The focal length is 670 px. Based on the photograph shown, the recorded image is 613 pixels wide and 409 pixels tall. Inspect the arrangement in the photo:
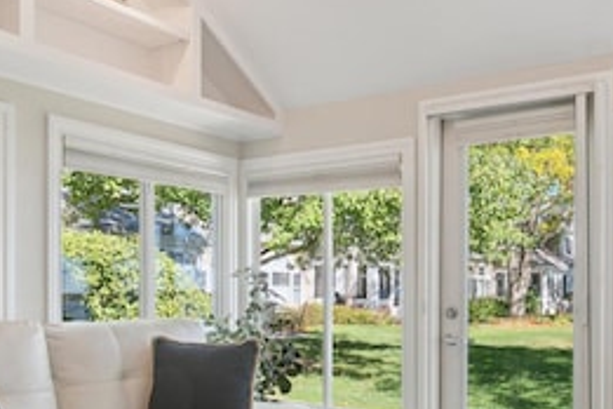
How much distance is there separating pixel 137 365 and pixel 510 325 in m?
1.93

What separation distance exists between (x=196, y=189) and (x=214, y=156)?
0.83 feet

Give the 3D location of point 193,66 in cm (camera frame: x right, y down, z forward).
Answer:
(-62, -74, 389)

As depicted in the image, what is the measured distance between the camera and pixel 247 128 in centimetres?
433

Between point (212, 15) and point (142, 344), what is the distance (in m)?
2.00

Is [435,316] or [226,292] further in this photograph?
[226,292]

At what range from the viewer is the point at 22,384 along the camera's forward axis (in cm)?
253

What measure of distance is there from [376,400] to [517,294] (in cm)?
107

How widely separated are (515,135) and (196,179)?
194 cm

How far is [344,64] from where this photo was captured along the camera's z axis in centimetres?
397

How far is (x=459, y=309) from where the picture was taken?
3.68 metres

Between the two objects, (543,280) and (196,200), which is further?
(196,200)

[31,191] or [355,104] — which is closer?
[31,191]

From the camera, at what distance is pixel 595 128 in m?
3.30

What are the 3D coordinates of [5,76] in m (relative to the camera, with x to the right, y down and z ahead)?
(-1.41, -0.58, 3.29)

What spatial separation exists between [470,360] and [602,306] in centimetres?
78

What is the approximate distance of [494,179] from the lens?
3.69 metres

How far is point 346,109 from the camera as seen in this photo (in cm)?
418

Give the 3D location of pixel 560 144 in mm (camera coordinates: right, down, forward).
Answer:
(1285, -287, 3489)

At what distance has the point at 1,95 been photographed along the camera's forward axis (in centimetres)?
328

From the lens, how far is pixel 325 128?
4.26m
